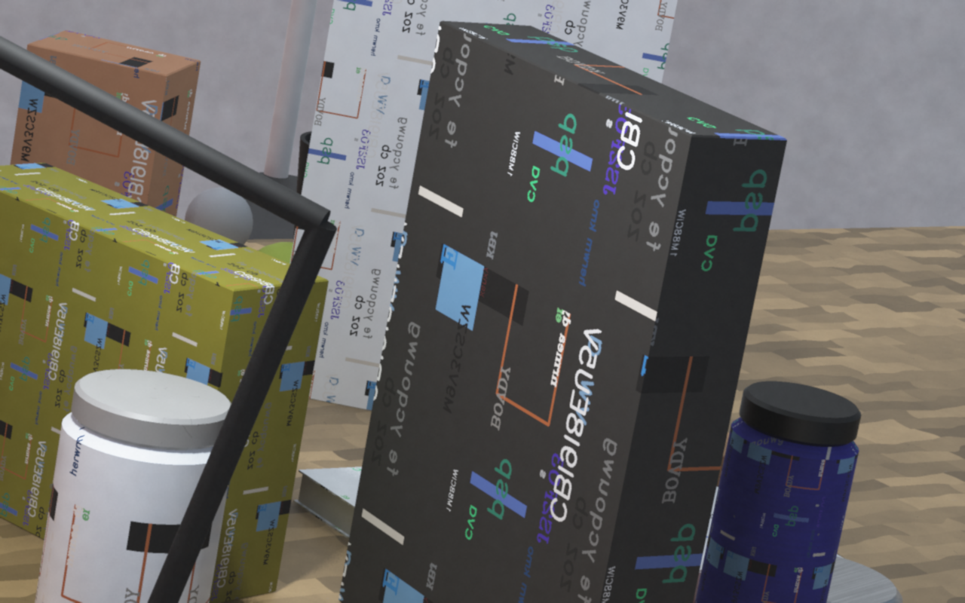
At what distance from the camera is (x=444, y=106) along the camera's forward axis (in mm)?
1630

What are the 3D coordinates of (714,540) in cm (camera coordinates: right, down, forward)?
(11.4, 11.7, 167.8)

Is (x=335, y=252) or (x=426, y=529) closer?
(x=426, y=529)

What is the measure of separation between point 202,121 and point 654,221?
132.21 inches

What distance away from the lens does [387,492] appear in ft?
5.482

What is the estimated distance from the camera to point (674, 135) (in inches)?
58.35

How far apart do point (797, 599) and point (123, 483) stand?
348mm

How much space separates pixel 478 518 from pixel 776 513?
0.151 m

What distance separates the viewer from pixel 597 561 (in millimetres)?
1529

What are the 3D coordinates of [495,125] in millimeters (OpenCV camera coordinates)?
(6, -82, 1594)

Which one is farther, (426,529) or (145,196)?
(145,196)

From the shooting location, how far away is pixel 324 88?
6.517ft

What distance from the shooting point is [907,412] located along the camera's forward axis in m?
2.241

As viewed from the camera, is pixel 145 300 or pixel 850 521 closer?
pixel 145 300

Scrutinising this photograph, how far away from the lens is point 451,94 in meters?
1.624

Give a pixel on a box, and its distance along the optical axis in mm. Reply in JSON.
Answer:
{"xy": [559, 332], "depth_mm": 1553}

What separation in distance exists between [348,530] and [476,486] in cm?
21.2

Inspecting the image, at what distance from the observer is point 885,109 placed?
470.0 cm
